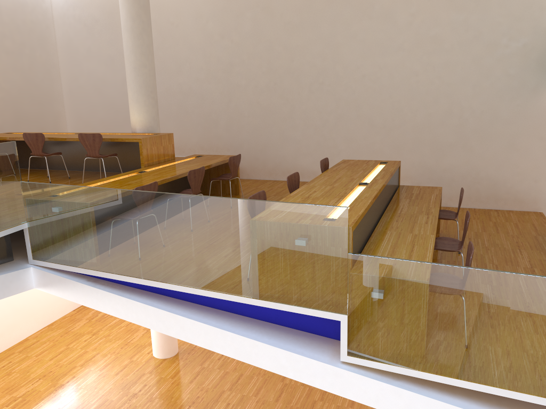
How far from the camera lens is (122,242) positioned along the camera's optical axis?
4038mm

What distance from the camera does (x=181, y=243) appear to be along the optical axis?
12.4ft

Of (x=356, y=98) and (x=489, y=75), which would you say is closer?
(x=489, y=75)

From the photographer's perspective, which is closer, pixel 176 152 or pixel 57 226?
pixel 57 226

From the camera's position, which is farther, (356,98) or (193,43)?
(193,43)

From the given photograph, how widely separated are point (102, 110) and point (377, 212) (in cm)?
679

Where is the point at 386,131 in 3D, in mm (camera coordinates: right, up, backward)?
(1796, 1154, -7495)

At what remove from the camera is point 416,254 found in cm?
359

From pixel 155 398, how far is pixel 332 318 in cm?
463

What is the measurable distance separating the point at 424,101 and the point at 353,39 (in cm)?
146

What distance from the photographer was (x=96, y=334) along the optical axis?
9.13m

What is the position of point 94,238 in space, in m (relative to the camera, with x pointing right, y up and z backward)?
(-1.58, -0.30, -4.17)

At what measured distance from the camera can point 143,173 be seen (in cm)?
573

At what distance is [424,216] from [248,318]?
2.01 meters

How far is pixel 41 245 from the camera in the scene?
449 centimetres

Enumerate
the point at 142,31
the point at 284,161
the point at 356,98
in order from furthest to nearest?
the point at 284,161
the point at 356,98
the point at 142,31

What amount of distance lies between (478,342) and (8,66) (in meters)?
8.71

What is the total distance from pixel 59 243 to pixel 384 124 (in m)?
5.12

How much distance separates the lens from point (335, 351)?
11.6 feet

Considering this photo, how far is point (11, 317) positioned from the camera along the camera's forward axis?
873cm

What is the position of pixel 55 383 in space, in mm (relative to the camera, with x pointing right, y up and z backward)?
(-3485, -2878, -7584)

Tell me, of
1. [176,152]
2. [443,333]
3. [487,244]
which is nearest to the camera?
[443,333]

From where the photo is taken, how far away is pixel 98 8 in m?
8.83
